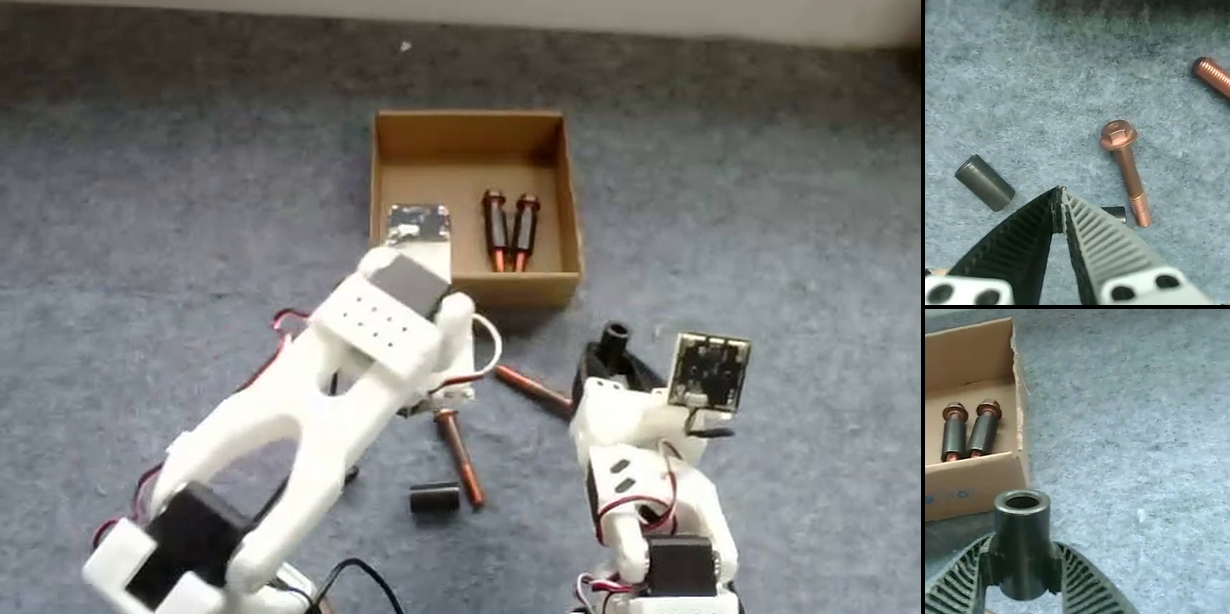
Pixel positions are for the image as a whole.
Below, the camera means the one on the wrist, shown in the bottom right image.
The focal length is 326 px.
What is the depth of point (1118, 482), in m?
0.217
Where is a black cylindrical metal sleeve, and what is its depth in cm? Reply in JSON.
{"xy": [1022, 535], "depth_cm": 10.0}
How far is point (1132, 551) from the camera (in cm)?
18.8
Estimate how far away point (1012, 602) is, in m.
0.184
